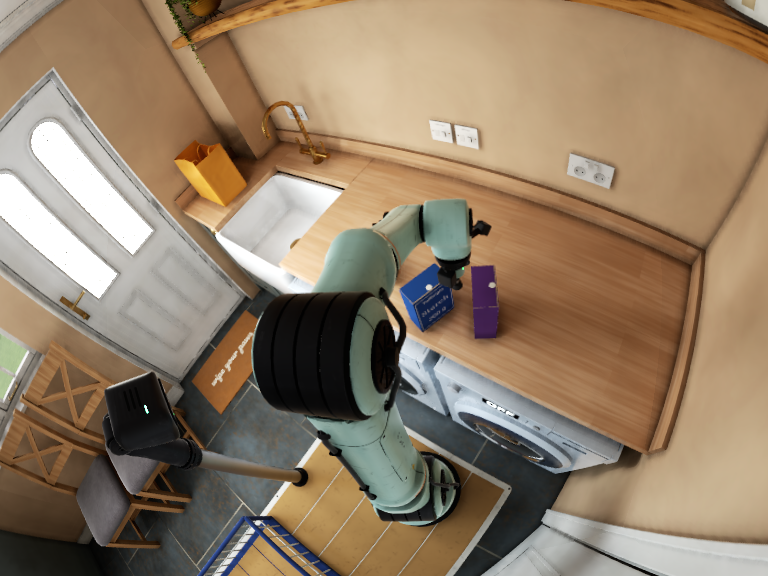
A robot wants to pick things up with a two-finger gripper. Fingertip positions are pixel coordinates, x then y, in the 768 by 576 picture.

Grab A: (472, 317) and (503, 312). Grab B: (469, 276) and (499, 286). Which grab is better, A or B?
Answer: B

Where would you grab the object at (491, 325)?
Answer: [[468, 293], [500, 292]]

